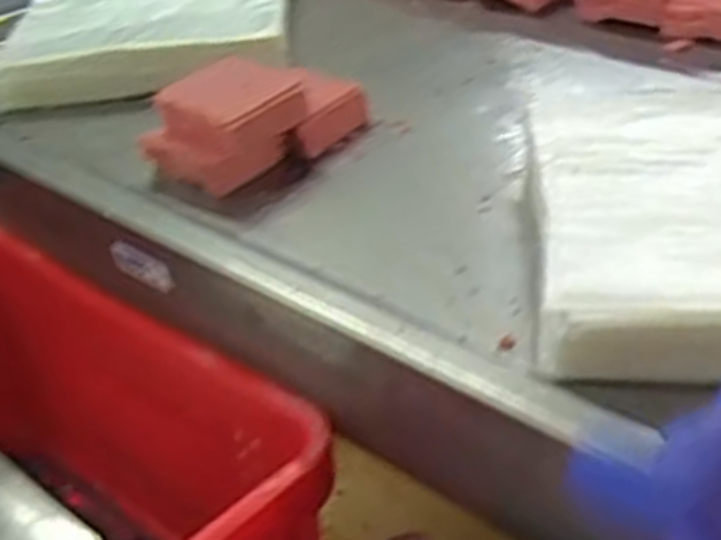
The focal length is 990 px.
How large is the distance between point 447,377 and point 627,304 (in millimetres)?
107

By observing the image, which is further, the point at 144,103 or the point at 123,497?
the point at 144,103

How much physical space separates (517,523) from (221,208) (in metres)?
0.337

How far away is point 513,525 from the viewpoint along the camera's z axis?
63.5 centimetres

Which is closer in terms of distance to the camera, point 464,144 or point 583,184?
point 583,184

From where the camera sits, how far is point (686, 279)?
0.565 m

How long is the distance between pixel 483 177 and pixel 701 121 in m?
0.167

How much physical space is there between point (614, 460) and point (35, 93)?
712 mm

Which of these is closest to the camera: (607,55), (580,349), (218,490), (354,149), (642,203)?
(580,349)

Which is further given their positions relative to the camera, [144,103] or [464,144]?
[144,103]

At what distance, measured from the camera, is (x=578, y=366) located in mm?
567

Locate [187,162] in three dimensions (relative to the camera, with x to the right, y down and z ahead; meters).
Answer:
(-0.141, -0.088, 0.808)

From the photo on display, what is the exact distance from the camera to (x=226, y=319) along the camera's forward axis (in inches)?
28.21

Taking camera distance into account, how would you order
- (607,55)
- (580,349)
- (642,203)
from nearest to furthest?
(580,349) → (642,203) → (607,55)

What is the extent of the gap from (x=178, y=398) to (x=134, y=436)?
0.099 meters

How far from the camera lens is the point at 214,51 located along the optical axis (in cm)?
99.7

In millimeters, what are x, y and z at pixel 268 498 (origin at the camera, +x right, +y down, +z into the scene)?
(-57, 141, 606)

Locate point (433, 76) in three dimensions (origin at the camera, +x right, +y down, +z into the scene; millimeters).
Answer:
(72, -193, 995)

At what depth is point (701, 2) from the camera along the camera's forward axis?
3.246 ft

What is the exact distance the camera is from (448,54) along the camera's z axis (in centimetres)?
104.7

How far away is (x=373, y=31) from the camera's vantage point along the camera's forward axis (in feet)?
3.614

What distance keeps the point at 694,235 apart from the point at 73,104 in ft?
2.121

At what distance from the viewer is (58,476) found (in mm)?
903
